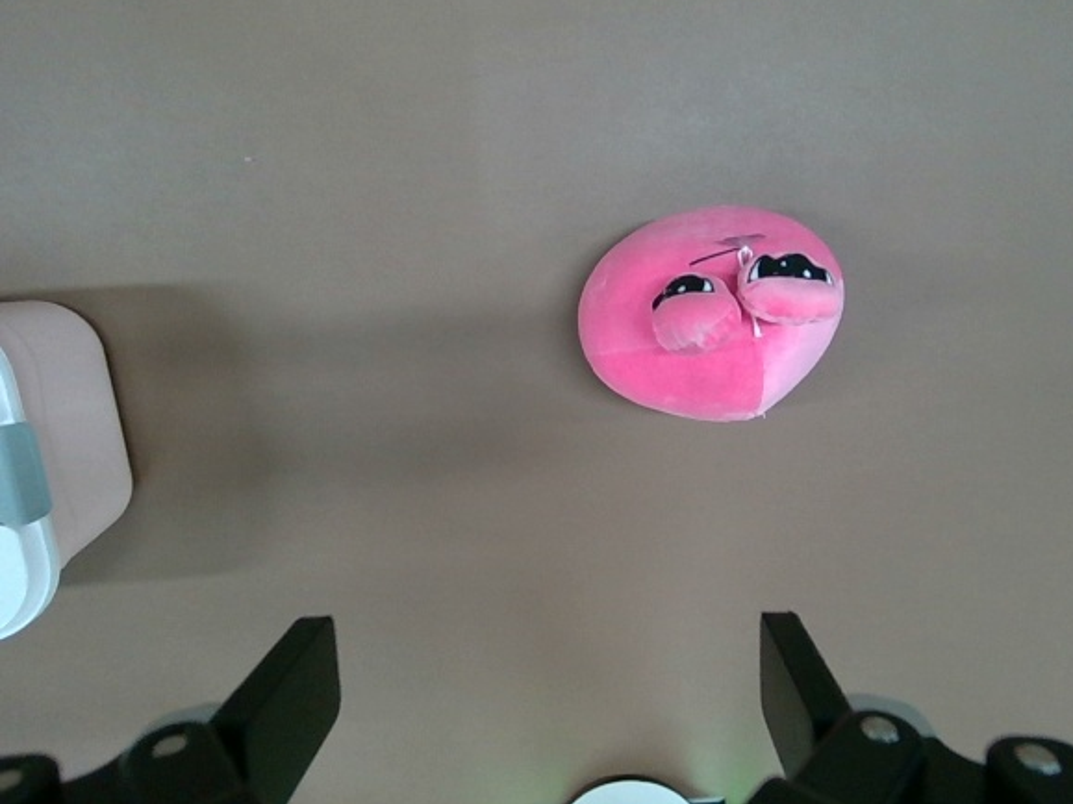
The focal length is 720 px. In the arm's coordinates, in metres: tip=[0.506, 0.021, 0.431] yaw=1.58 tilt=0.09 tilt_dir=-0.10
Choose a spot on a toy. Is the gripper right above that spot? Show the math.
Toy: pixel (710, 310)
Where the gripper would land: (582, 343)
Gap right in the image: about 0.072 m
Gap up in the image: about 0.040 m
Image right, in the arm's axes = (cos(yaw), sin(yaw)) = (cos(1.58), sin(1.58)) = (-0.009, 1.000)
Image up, in the arm's axes = (-sin(yaw), cos(yaw)) = (-1.000, -0.009)
Move = gap right * image right + gap up * image up = 0.072 * (-0.009, 1.000) + 0.040 * (-1.000, -0.009) = (-0.041, 0.072) m
Goal = tip + move = (0.506, 0.021) + (-0.041, 0.072) = (0.465, 0.093) m
Distance to move = sqrt((-0.041)^2 + 0.072^2) = 0.083 m
Lined up (within 0.02 m)? 0.083 >= 0.02, so no
